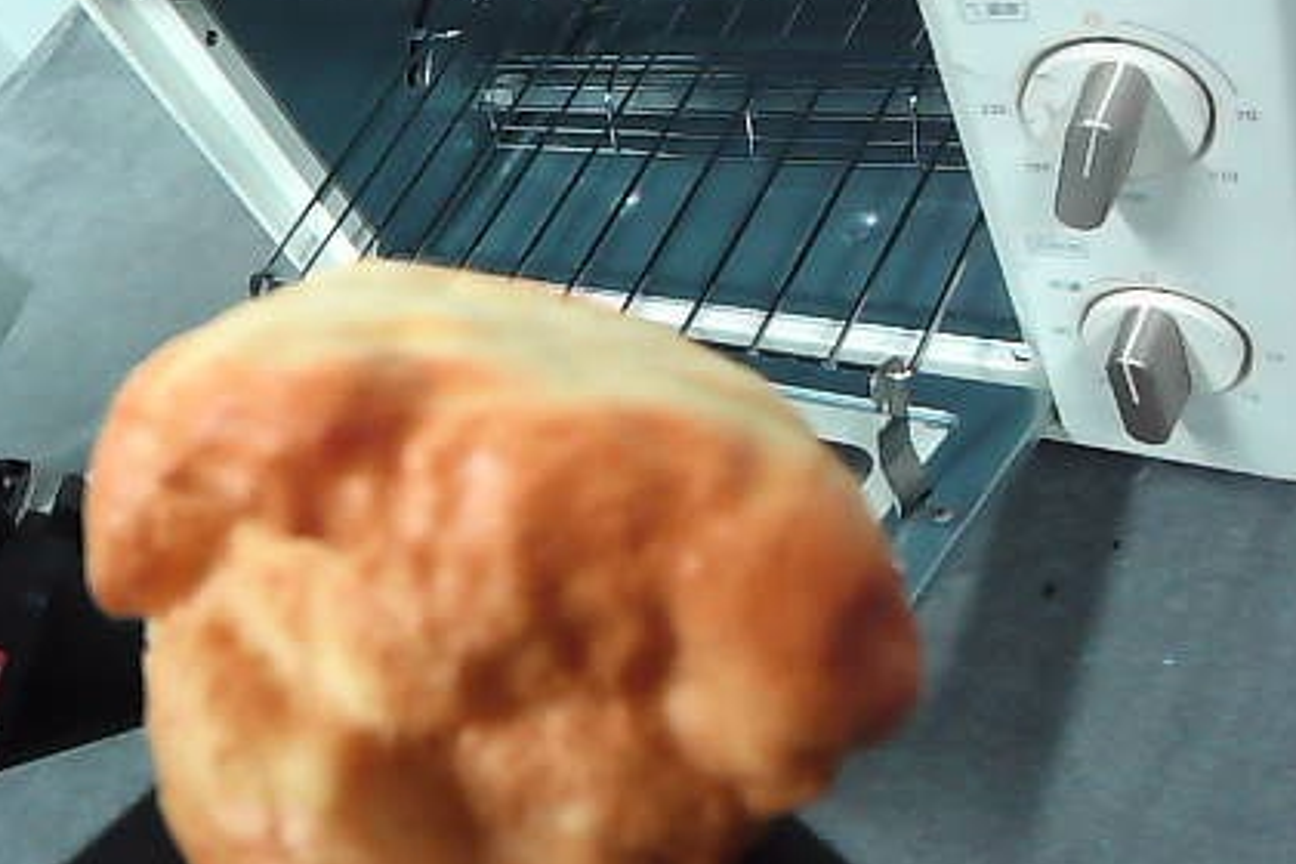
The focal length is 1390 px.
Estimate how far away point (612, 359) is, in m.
0.089
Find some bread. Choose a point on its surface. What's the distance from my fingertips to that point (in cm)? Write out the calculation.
Where the fingertips would meet: at (458, 724), depth ≈ 12.3 cm
Bread: at (489, 674), depth ≈ 7.5 cm
Ahead = object depth - fingertip depth = 7.5 - 12.3 = -4.8 cm
Right of the fingertips ≈ 0.1 cm
Down from the fingertips ≈ -1.4 cm
Distance = √(ahead² + right² + down²) = √((-4.8)² + 0.1² + (-1.4)²) = 5.0 cm
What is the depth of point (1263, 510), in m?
0.374
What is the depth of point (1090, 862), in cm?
34.0
